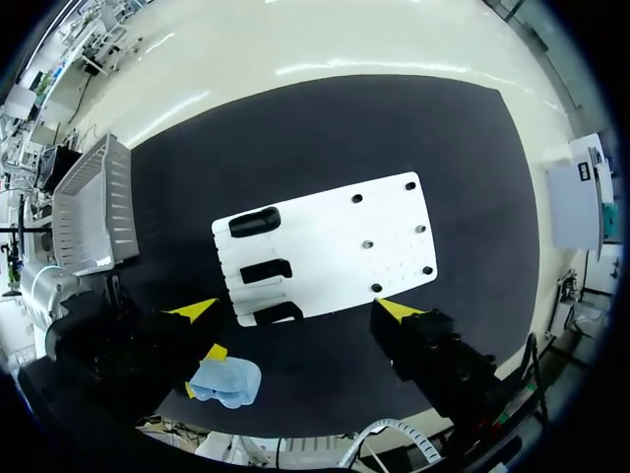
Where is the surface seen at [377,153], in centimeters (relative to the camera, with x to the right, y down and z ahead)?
(10.4, -10.8, 26.5)

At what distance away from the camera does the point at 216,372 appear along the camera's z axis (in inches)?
3.74

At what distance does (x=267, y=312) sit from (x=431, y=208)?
0.270 meters

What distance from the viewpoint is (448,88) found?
0.841 feet

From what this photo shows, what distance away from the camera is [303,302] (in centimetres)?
26.6

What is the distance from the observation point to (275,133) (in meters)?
0.272

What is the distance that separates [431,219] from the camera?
262 millimetres

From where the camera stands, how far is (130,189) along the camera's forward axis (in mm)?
286

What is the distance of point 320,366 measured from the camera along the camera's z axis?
272mm

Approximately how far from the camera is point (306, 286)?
0.266m

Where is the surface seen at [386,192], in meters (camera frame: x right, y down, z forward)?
(0.110, -0.050, 0.259)

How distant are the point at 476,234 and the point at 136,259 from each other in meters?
0.595

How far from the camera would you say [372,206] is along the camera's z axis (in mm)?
260

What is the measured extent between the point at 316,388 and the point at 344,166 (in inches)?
13.87

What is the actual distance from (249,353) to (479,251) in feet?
1.357

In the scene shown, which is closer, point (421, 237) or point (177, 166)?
point (421, 237)

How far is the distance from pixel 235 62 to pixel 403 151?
334mm

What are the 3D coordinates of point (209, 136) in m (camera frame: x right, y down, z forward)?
(-0.147, -0.146, 0.278)

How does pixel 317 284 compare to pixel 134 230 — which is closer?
pixel 317 284

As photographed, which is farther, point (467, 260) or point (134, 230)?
point (134, 230)

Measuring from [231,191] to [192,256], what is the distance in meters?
0.115
